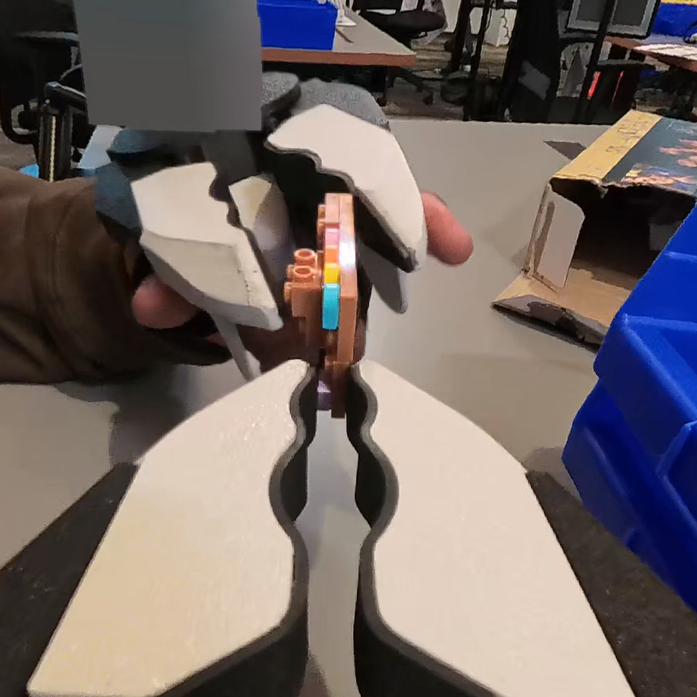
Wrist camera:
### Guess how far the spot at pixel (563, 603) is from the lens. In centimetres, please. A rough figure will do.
7

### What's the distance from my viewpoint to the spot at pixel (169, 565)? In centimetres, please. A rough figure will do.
8

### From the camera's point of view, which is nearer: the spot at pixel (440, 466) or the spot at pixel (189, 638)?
spot at pixel (189, 638)

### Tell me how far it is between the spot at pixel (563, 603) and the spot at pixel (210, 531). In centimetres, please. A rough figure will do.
5

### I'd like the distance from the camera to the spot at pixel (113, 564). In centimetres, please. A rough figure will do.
8

